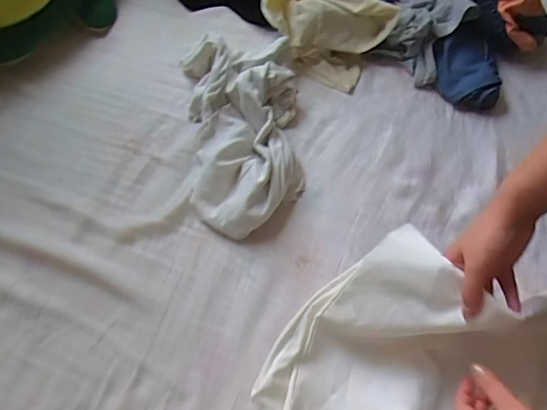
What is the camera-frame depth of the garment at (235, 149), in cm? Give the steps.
Opposite edges: (220, 37), (233, 239)
Physical span parallel to the image plane ~ 29.1 cm
Span in pixels = sqrt((233 - 220)**2 + (239 - 37)**2) = 202 px
Focal length ~ 440 px
Distance = focal length * physical span / span in pixels = 440 * 29.1 / 202 = 63.4 cm
